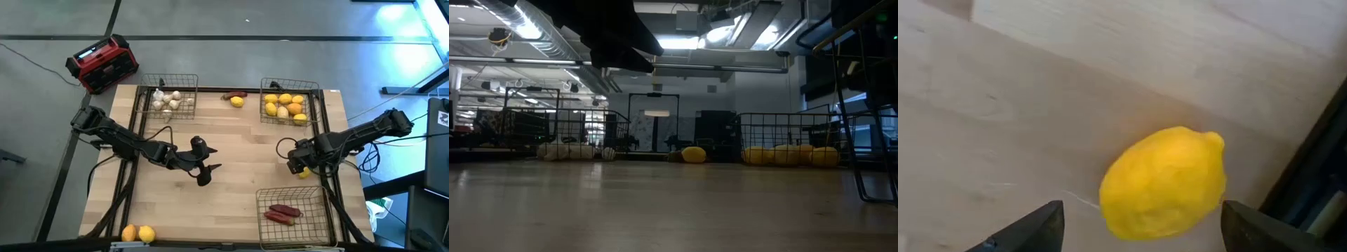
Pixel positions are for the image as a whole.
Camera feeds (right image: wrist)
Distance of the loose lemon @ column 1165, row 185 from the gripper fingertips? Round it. I estimate 2 cm.
